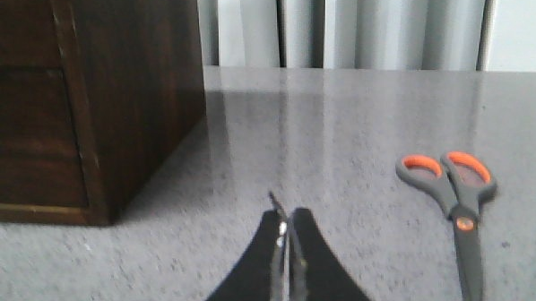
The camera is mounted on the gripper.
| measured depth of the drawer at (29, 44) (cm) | 27.4 |
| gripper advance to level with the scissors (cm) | 19.8 |
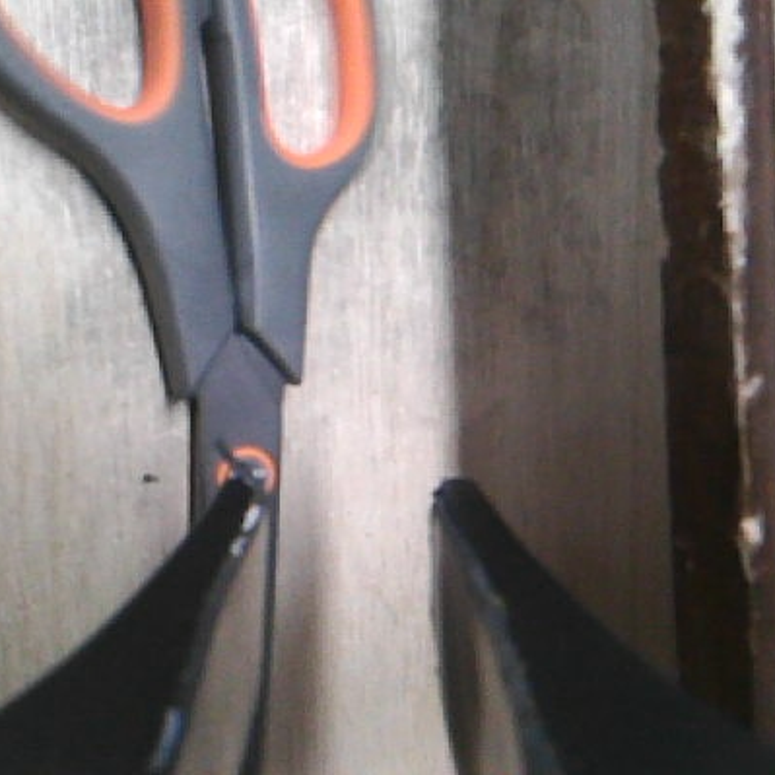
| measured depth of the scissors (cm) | 17.2 |
